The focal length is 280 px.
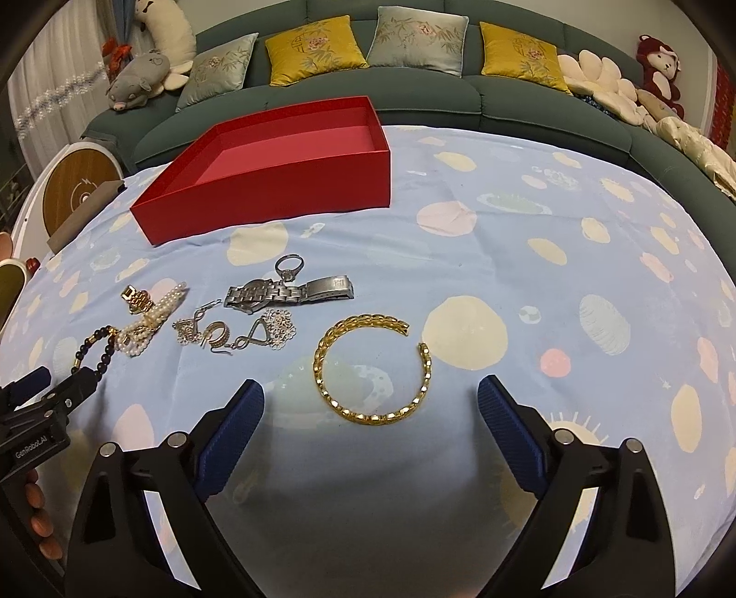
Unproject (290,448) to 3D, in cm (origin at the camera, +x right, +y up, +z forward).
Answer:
(-3.5, -6.8, 11.2)

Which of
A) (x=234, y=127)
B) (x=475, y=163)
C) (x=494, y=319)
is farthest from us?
(x=234, y=127)

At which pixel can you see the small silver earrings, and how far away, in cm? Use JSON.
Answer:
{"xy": [280, 328], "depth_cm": 15.4}

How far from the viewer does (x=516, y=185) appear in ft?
0.794

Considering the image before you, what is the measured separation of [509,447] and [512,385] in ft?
0.165

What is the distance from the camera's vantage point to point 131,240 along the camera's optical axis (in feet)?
0.779

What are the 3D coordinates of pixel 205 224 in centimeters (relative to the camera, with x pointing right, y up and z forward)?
(-14.1, 6.4, 21.1)

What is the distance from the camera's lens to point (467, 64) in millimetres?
867

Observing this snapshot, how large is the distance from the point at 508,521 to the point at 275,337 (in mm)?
150

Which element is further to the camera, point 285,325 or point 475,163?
point 475,163

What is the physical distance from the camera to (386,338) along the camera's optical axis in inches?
5.75

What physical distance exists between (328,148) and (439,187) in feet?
0.521

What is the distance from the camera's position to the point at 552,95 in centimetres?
67.3

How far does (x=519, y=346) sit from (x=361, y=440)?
0.311 ft

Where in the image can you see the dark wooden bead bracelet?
(94, 352)

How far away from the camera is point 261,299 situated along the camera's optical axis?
0.163 m

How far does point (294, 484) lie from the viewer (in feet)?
0.332

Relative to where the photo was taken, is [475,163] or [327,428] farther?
[475,163]

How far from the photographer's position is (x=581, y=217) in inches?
8.18
